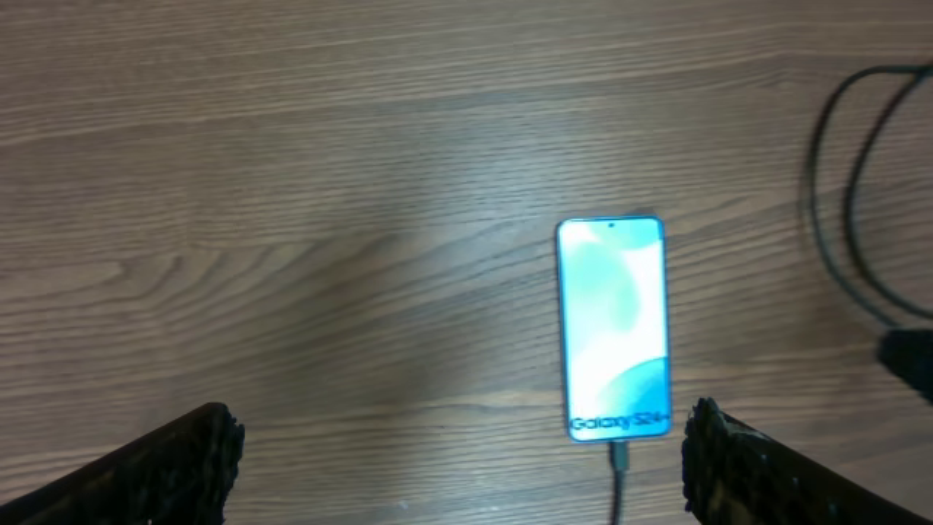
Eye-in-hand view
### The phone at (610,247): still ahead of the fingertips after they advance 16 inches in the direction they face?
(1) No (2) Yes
1

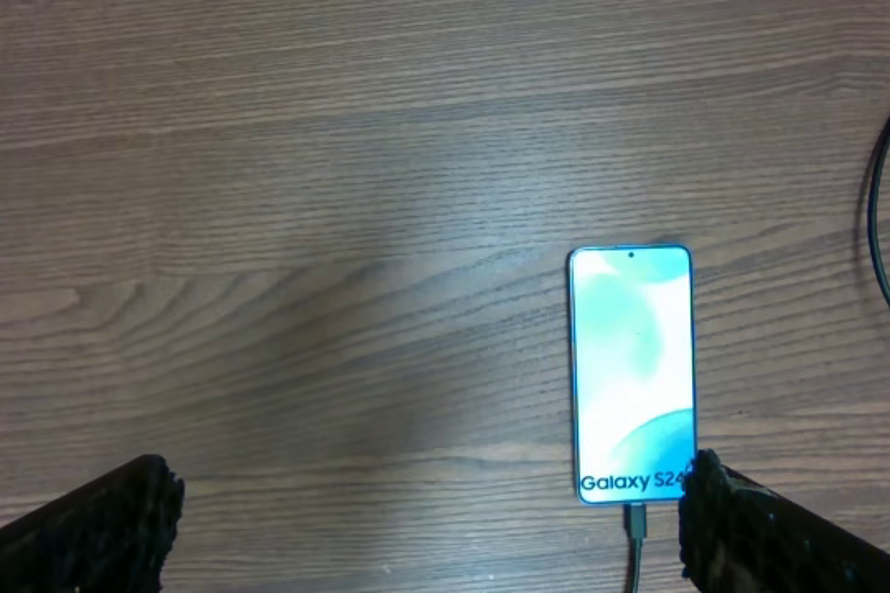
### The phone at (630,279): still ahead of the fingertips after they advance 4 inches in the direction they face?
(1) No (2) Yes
2

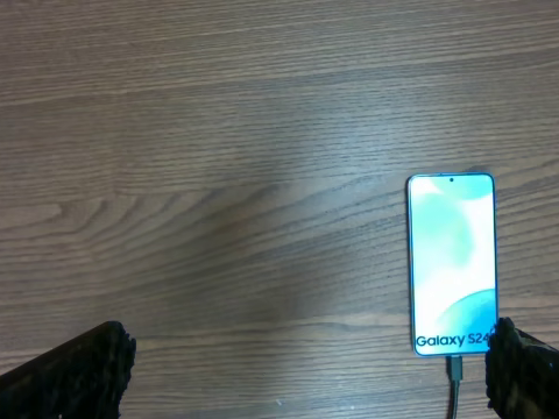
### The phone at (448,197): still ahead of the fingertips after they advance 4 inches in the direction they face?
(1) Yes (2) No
1

